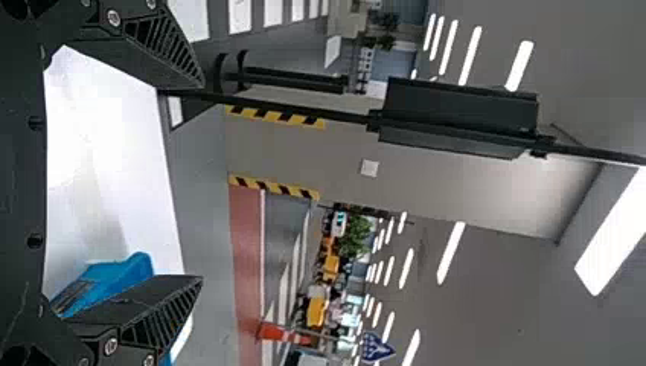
What is the depth value of the spot at (243, 25)? Spell it out.
Eight feet
How far back from the lens is the blue sign at pixel (377, 348)? Spell it out.
Sixteen feet
Which is closest to the camera between the spot at (212, 163) and the spot at (270, 87)?
The spot at (212, 163)
Judging from the image, how far is the spot at (270, 87) from the blue sign at pixel (377, 348)? Spell it out.
Fourteen feet
